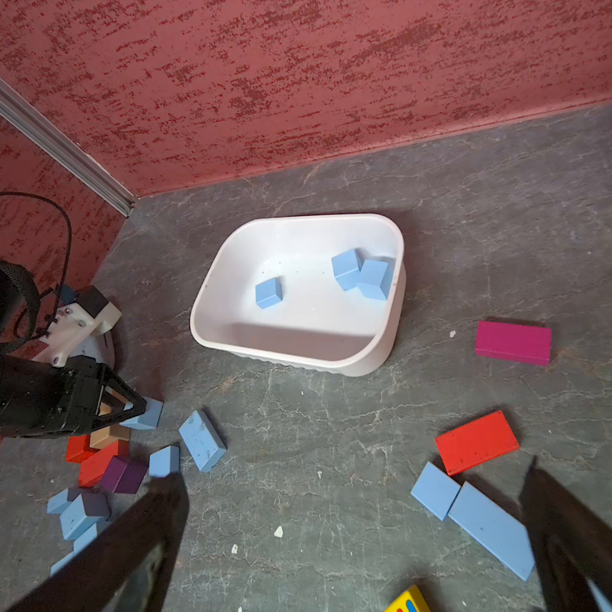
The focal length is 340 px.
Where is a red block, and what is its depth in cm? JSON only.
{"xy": [480, 440], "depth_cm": 28.1}
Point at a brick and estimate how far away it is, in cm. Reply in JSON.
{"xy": [476, 513], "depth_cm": 25.9}
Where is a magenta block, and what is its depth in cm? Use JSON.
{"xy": [517, 342], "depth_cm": 30.6}
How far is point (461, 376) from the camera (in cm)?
32.4
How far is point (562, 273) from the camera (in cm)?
33.4
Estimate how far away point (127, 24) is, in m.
0.45
